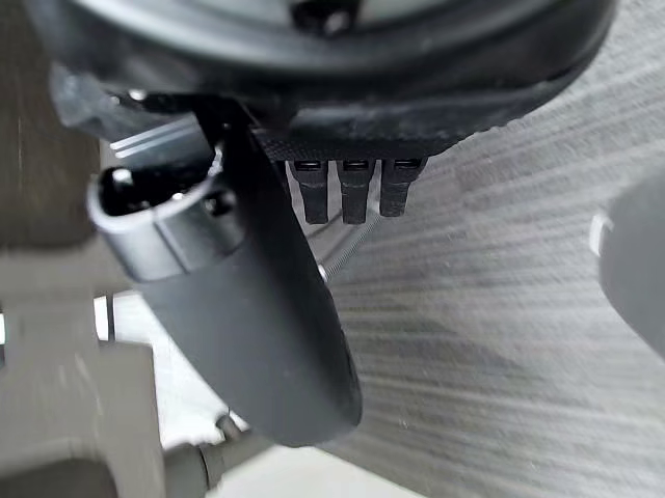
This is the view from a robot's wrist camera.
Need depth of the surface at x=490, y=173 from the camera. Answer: 55.6cm
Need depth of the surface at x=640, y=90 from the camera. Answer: 41.8cm
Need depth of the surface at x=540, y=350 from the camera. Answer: 51.8cm
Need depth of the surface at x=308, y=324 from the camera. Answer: 6.4cm
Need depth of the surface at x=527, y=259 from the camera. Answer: 52.4cm
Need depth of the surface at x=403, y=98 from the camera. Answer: 5.0cm
